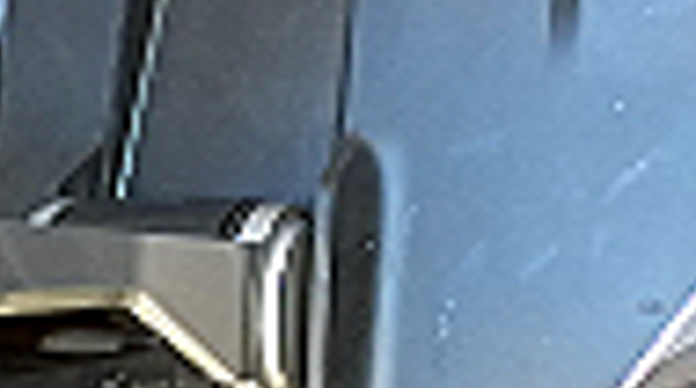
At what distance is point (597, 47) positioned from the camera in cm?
39.9

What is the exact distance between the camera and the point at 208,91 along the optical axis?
49.5 cm

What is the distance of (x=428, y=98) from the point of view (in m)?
0.426

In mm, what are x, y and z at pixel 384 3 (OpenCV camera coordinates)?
(23, -126, 449)

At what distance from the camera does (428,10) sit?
1.440ft

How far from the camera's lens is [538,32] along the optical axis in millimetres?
413

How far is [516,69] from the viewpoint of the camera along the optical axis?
1.356 ft

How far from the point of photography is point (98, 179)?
50.1 cm

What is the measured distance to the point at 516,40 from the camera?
417 mm

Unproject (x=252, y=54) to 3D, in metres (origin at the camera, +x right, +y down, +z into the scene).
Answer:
(-0.072, -0.103, 0.486)

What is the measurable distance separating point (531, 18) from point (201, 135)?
0.793 feet

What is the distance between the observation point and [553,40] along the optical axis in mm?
409

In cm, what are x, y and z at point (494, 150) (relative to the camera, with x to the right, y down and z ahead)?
(8.7, -2.5, 40.6)
